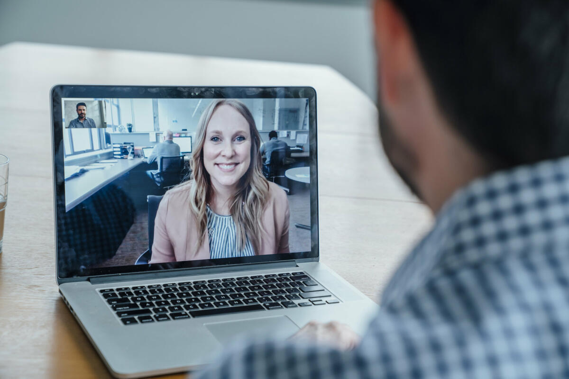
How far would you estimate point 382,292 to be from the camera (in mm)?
433

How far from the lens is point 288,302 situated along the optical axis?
2.58 ft

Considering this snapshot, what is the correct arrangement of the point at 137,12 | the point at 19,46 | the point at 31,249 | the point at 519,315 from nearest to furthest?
the point at 519,315, the point at 31,249, the point at 19,46, the point at 137,12

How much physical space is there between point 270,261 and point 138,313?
0.22 metres

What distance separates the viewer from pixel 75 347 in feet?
2.22

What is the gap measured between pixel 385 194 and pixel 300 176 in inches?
17.4

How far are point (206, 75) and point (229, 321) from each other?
1616 mm

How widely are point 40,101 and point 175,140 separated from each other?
112 cm

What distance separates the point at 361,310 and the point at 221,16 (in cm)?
279

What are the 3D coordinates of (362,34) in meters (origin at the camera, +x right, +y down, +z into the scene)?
(0.44, -0.88, 3.47)

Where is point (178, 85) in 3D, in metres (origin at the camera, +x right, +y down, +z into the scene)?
(-0.15, -0.15, 0.87)

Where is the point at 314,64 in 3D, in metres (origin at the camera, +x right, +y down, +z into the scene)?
(0.17, -0.70, 3.46)

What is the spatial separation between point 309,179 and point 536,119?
24.5 inches

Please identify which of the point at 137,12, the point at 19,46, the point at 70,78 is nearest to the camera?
the point at 70,78

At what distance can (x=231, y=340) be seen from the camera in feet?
2.29

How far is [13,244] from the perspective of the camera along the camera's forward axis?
3.07ft

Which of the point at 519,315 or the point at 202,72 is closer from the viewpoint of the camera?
the point at 519,315

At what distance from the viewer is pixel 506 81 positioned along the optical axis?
32 cm

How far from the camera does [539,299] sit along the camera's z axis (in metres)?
0.30

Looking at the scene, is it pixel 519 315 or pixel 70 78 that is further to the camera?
pixel 70 78

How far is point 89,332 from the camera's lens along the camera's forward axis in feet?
2.25

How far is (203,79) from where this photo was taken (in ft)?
7.00

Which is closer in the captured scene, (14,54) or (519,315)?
(519,315)
